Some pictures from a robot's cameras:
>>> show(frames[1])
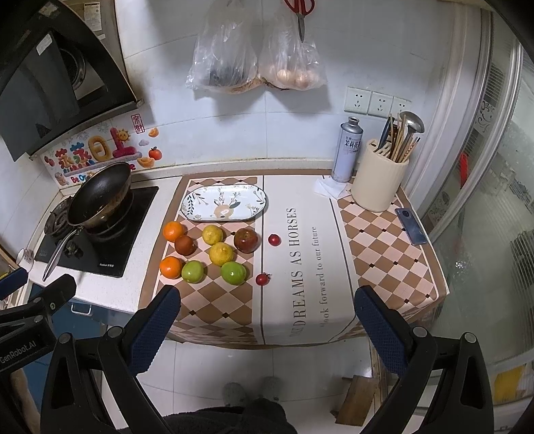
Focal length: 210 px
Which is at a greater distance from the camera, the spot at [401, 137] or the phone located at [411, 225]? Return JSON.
{"answer": "phone located at [411, 225]"}
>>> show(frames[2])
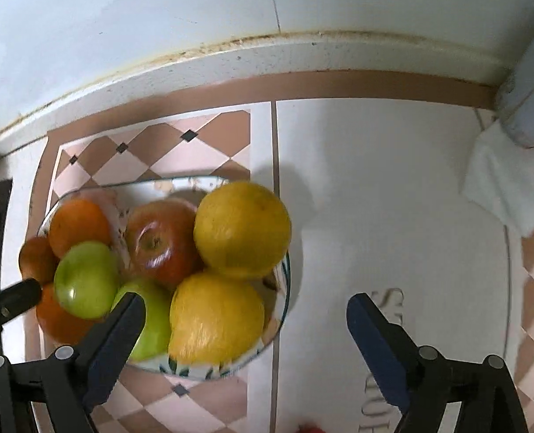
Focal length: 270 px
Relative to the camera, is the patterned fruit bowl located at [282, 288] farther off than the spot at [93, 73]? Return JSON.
{"answer": false}
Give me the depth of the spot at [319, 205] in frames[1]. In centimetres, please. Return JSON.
{"answer_cm": 66.8}
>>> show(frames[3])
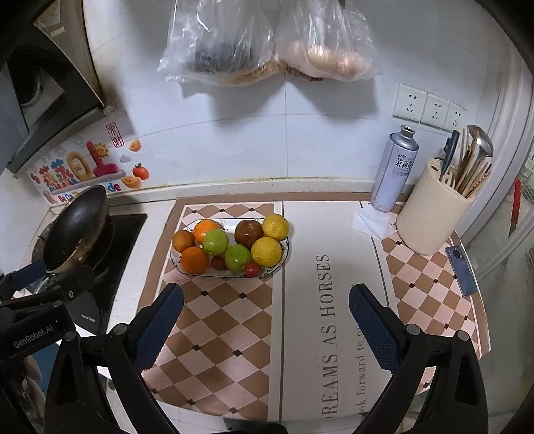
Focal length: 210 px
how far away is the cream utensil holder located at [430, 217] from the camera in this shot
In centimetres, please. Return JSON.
{"answer_cm": 34.9}
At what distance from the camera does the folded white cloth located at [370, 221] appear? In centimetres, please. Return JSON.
{"answer_cm": 48.0}
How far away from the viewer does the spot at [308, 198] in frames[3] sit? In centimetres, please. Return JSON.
{"answer_cm": 56.6}
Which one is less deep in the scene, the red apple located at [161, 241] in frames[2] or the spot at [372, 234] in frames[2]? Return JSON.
{"answer": "red apple located at [161, 241] in frames[2]"}
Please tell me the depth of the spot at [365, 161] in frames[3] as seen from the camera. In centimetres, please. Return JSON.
{"answer_cm": 49.5}
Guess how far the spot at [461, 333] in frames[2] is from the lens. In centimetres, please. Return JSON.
{"answer_cm": 17.3}
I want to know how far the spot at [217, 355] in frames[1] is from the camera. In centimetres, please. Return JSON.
{"answer_cm": 97.4}
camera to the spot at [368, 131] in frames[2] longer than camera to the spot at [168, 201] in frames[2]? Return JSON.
{"answer": true}
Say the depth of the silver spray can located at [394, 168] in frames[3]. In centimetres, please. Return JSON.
{"answer_cm": 40.9}
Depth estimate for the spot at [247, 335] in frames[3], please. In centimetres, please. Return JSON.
{"answer_cm": 35.1}
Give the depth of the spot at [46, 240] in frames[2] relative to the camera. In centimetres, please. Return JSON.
{"answer_cm": 19.7}
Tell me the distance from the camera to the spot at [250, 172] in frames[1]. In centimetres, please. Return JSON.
{"answer_cm": 78.8}
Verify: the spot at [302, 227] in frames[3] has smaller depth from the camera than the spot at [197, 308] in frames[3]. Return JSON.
{"answer": false}
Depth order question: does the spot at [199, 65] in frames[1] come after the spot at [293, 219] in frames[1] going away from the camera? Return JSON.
{"answer": false}
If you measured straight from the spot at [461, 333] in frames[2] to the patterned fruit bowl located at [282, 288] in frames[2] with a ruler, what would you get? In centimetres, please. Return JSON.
{"answer_cm": 16.7}
